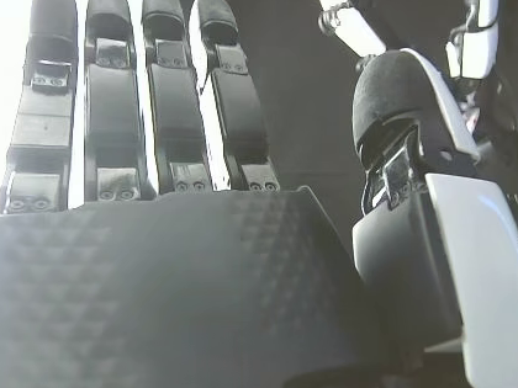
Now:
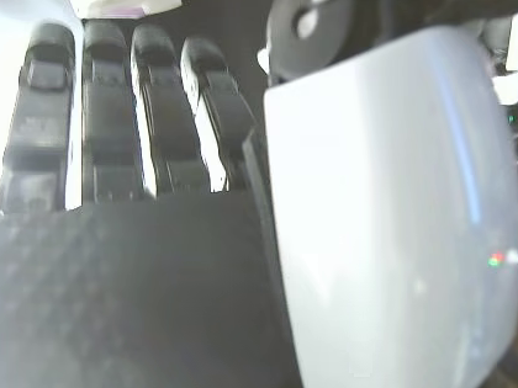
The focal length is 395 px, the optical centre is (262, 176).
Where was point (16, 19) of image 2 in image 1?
out of view
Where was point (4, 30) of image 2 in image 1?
out of view
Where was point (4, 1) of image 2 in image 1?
out of view
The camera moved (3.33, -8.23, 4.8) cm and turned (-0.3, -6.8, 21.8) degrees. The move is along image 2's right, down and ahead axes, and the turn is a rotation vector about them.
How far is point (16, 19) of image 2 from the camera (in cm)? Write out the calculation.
Same point in image 1: out of view, so can't triangulate
Estimated depth ≈ 51.7 cm
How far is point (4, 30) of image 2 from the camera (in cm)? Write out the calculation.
Same point in image 1: out of view, so can't triangulate
Estimated depth ≈ 50.3 cm
